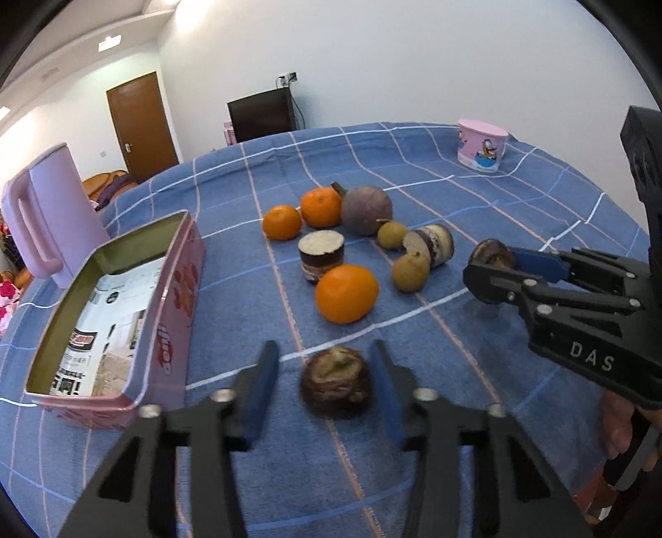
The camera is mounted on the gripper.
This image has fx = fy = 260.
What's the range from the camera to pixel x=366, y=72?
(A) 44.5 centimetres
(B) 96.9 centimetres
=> B
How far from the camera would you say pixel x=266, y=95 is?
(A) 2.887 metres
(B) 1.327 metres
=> B
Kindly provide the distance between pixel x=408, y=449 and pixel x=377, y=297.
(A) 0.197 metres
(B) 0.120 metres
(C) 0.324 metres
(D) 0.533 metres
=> B
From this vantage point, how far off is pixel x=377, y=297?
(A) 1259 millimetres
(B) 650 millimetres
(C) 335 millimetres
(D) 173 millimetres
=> D
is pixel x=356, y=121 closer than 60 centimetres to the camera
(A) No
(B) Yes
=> A
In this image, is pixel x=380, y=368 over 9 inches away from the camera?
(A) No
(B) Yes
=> A
